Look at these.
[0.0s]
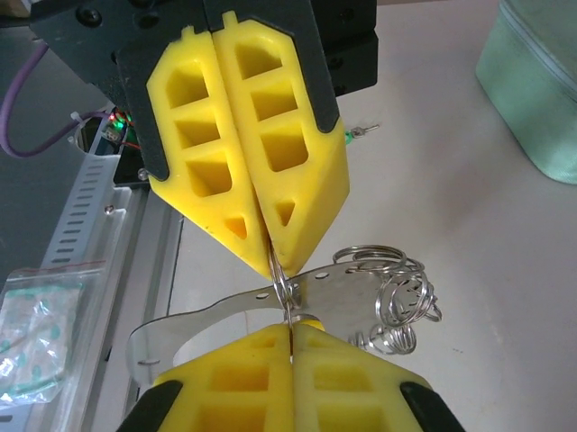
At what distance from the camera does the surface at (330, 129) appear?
~0.09 metres
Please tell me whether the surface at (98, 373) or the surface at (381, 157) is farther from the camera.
the surface at (381, 157)
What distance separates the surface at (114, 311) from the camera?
~0.30 metres
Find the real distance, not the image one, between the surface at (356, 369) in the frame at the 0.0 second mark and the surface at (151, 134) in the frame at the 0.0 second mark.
~0.07 metres
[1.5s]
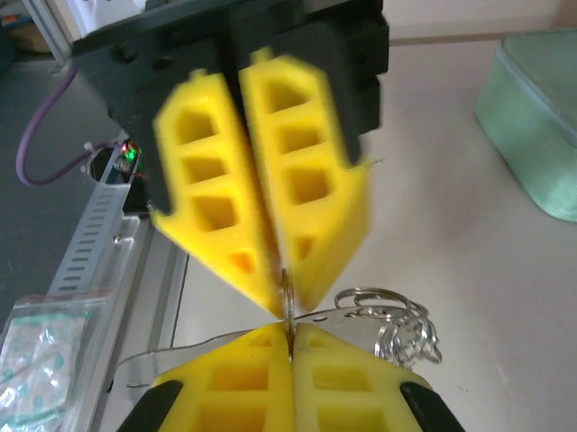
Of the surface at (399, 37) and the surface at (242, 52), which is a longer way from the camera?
the surface at (399, 37)
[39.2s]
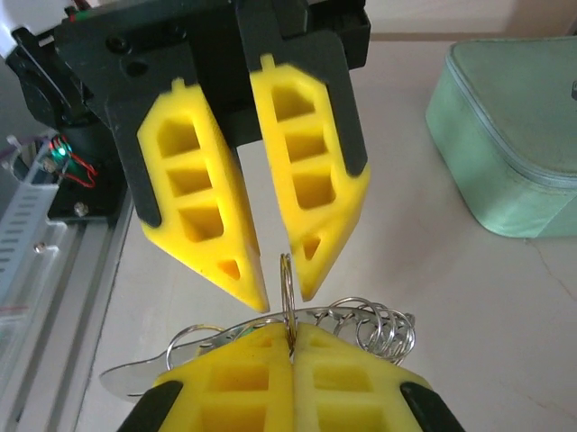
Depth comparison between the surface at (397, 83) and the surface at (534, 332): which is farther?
the surface at (397, 83)
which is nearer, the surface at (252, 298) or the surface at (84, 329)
the surface at (252, 298)
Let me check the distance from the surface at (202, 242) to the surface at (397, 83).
~0.51 metres
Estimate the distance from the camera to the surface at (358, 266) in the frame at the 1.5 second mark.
~0.33 metres
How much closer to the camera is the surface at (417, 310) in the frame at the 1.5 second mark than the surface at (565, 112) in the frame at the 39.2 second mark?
0.05 metres
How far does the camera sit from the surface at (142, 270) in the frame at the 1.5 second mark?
~0.35 metres
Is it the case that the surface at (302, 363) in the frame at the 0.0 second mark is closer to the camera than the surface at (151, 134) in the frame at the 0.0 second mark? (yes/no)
yes
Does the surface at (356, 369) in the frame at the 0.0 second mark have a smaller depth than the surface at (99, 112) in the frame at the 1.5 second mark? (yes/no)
yes
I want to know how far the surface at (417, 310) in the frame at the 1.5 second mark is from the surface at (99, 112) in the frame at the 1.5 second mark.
~0.51 metres
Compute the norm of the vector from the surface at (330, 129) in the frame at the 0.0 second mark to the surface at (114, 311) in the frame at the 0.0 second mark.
~0.29 metres
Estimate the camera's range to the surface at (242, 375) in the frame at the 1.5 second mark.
~0.07 metres
